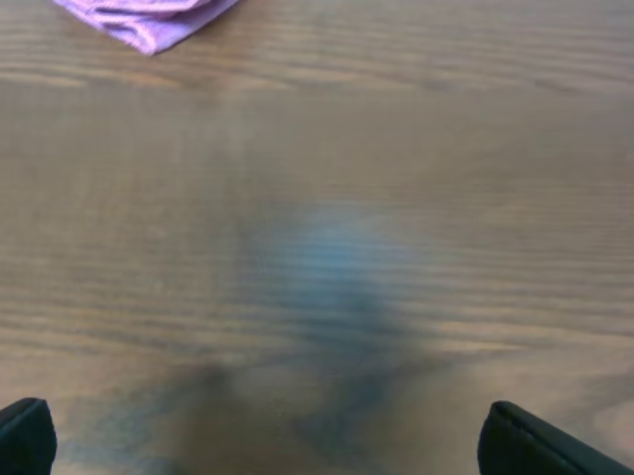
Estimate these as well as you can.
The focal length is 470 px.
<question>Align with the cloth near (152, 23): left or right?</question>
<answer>Confirmed: left.</answer>
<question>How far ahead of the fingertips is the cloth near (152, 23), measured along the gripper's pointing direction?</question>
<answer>The cloth near (152, 23): 27.5 centimetres.</answer>
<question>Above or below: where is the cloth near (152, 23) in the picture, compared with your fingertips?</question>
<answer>The cloth near (152, 23) appears above the fingertips in the picture.</answer>
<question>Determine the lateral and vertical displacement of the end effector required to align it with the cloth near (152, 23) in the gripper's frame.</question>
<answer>Move the gripper 7.4 centimetres to the left and 7.8 centimetres up.</answer>
